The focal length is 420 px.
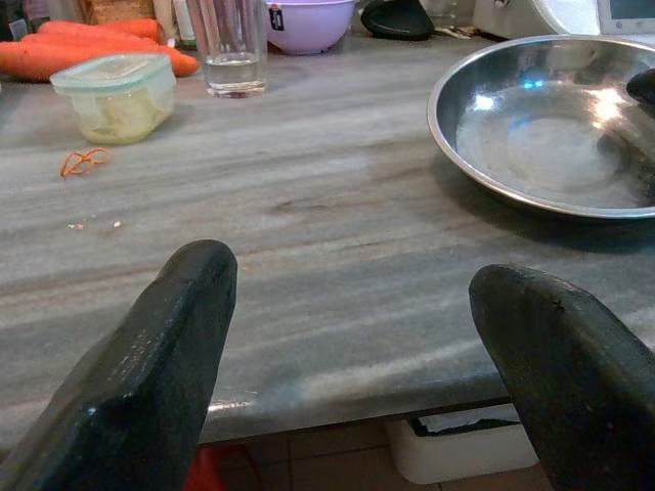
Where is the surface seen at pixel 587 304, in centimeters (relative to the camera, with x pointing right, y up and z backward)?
(4.4, -1.1, -7.1)

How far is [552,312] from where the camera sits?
73 millimetres

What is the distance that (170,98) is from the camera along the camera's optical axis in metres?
0.329

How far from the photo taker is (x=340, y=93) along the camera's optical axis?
0.388m

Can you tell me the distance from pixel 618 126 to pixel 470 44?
1.216 feet

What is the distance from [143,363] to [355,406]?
0.091m

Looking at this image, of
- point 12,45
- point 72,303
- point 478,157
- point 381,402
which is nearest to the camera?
point 381,402

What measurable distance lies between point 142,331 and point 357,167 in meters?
0.208

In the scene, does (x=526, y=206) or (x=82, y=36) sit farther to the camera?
(x=82, y=36)

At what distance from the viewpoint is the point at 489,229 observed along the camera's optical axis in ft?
0.657

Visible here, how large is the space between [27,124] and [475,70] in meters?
0.347

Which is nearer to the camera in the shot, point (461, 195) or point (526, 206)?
point (526, 206)

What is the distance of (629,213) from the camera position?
174 mm

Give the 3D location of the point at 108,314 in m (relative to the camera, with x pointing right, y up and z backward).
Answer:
(-0.086, -0.028, -0.159)

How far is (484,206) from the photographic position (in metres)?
0.218

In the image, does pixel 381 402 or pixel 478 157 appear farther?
pixel 478 157

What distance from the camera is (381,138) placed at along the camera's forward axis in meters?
0.295

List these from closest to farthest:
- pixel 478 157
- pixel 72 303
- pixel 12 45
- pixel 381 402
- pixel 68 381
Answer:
1. pixel 68 381
2. pixel 381 402
3. pixel 72 303
4. pixel 478 157
5. pixel 12 45

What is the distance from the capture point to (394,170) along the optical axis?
253 millimetres

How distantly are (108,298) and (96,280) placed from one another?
0.015 m

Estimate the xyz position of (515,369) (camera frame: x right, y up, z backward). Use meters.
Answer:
(0.038, -0.027, -0.086)

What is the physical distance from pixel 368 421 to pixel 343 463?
30.73 inches

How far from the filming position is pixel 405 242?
0.632 feet
